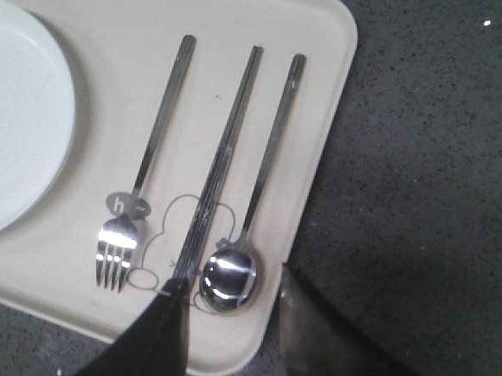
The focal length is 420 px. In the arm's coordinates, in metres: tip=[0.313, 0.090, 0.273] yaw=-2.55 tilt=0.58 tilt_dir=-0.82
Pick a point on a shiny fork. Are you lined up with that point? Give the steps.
Shiny fork: at (119, 234)
Going straight down, the gripper lands at: (263, 292)
Gap right in the image: about -0.095 m
Gap up in the image: about 0.040 m
Image right, in the arm's axes = (cos(yaw), sin(yaw)) = (cos(-2.55), sin(-2.55)) = (-0.830, -0.558)
Image up, in the arm's axes = (-sin(yaw), cos(yaw)) = (0.558, -0.830)
Move = gap right * image right + gap up * image up = -0.095 * (-0.830, -0.558) + 0.040 * (0.558, -0.830) = (0.101, 0.020) m
Goal = tip + move = (0.313, 0.090) + (0.101, 0.020) = (0.414, 0.110) m
Length of the move = sqrt(0.101^2 + 0.020^2) = 0.103 m
Lined up (within 0.02 m)? 0.103 >= 0.02, so no
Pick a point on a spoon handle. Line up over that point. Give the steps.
Spoon handle: at (297, 63)
Going straight down, the gripper lands at: (263, 292)
Gap right in the image: about 0.030 m
Gap up in the image: about 0.154 m
Image right, in the arm's axes = (cos(yaw), sin(yaw)) = (cos(-2.55), sin(-2.55)) = (-0.830, -0.558)
Image up, in the arm's axes = (-sin(yaw), cos(yaw)) = (0.558, -0.830)
Move = gap right * image right + gap up * image up = 0.030 * (-0.830, -0.558) + 0.154 * (0.558, -0.830) = (0.061, -0.145) m
Goal = tip + move = (0.313, 0.090) + (0.061, -0.145) = (0.374, -0.055) m
Length of the move = sqrt(0.061^2 + (-0.145)^2) = 0.157 m
Lined up before the move (within 0.02 m)? 0.157 >= 0.02, so no
